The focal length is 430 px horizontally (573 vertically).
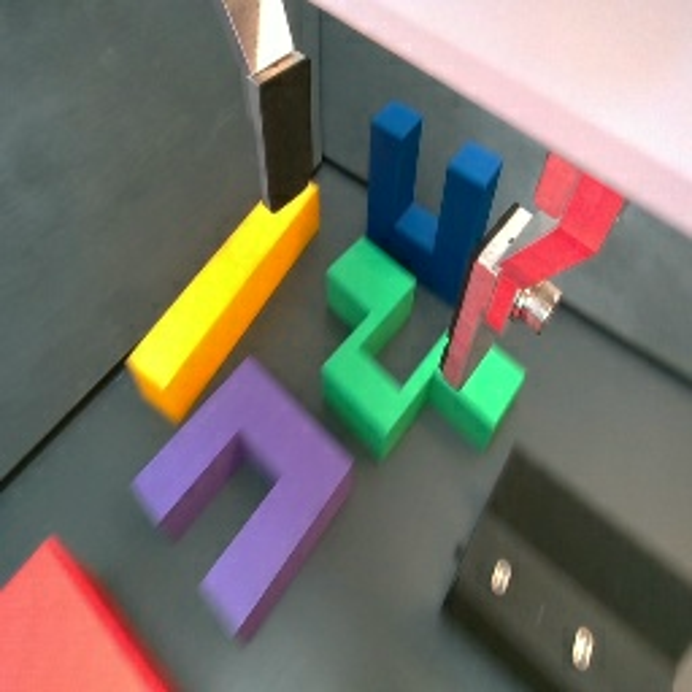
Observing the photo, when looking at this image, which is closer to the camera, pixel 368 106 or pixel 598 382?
pixel 598 382

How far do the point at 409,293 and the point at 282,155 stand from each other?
0.197m

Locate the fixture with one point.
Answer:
(571, 574)

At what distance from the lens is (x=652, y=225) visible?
34.1 cm

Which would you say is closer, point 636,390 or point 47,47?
point 47,47

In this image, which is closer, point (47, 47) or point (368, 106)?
point (47, 47)

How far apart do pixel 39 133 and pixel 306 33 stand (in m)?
0.273

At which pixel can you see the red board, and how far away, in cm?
(47, 609), 20.7 cm

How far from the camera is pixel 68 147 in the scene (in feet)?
1.037

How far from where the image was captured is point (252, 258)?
0.348 metres

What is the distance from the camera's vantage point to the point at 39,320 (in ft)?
0.993

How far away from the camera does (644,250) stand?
1.130ft

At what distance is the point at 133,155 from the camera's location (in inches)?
13.55

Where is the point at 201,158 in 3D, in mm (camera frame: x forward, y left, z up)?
(379, 123, 129)

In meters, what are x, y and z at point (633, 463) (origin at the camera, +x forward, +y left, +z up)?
(0.306, -0.216, -0.063)

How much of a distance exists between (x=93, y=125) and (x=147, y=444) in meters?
0.191

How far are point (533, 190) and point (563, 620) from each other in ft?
0.875

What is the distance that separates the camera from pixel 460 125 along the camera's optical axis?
408 millimetres

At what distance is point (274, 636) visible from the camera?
0.252 metres
